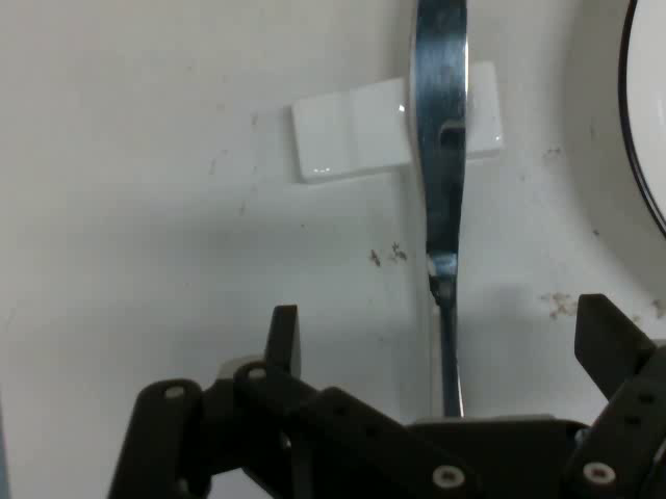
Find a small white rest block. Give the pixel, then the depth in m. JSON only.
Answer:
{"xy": [354, 134], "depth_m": 0.219}

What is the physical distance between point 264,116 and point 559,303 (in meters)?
0.13

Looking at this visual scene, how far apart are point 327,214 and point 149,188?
0.07 meters

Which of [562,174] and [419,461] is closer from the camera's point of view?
[419,461]

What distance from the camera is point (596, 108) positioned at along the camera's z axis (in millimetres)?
216

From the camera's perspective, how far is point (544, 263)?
0.22 m

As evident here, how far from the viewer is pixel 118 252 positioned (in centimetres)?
25.0

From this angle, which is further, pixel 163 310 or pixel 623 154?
pixel 163 310

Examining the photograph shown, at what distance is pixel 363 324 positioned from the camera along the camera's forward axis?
233 mm

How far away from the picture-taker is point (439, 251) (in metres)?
0.22

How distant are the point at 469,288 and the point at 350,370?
0.05 metres

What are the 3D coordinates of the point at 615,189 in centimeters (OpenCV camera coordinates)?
(9.6, -2.0, 21.5)

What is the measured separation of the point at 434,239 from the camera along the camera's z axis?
8.51 inches

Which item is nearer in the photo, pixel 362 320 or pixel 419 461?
pixel 419 461

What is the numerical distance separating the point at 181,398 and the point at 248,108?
0.14 m

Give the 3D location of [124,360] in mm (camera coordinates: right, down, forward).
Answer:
(-83, 44, 251)

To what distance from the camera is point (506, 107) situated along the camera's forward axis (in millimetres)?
221

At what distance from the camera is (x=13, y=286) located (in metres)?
0.26
